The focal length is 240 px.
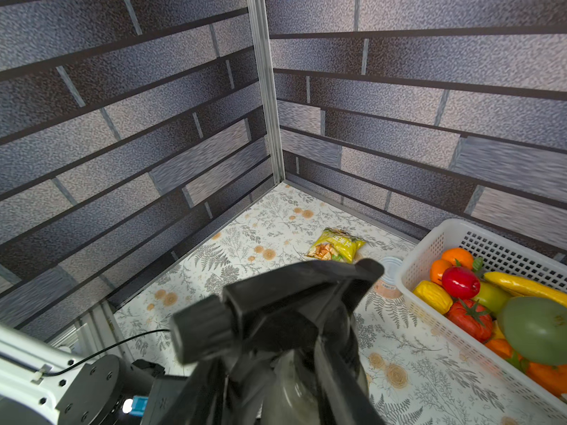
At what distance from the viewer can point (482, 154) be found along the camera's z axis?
0.54 meters

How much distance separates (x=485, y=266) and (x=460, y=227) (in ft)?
0.33

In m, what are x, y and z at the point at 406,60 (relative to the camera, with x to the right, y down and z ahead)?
(0.261, -0.304, 0.531)

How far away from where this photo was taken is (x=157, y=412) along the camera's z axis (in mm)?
144

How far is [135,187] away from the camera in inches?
23.87

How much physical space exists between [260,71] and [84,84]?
484 millimetres

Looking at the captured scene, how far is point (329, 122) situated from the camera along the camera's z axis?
29.17 inches

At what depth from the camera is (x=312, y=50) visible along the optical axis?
2.145 feet

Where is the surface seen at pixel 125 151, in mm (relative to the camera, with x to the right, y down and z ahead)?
(-389, -140, 559)

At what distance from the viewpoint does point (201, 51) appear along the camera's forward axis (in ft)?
2.00

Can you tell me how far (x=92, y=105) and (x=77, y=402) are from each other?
0.52m

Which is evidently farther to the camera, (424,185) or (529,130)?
(424,185)

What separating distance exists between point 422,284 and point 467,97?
1.203 ft

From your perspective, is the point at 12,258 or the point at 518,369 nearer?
the point at 518,369

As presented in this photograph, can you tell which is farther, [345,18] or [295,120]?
[295,120]

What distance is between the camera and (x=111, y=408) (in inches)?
7.36

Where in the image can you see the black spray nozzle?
(274, 312)

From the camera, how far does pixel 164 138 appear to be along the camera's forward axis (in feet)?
2.03
